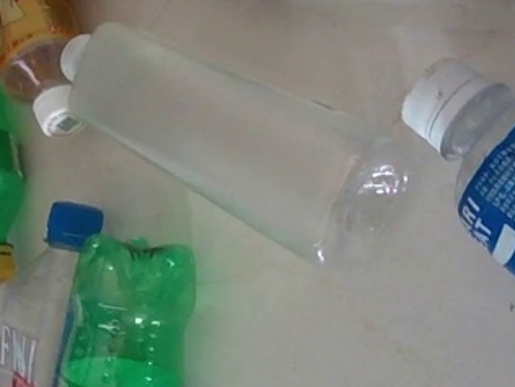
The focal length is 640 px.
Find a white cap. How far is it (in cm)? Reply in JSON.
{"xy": [448, 85], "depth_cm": 22.2}
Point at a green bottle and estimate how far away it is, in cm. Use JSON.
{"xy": [134, 289], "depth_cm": 30.1}
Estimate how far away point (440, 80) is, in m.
0.23
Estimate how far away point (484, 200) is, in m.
0.20
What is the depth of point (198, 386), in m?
0.33
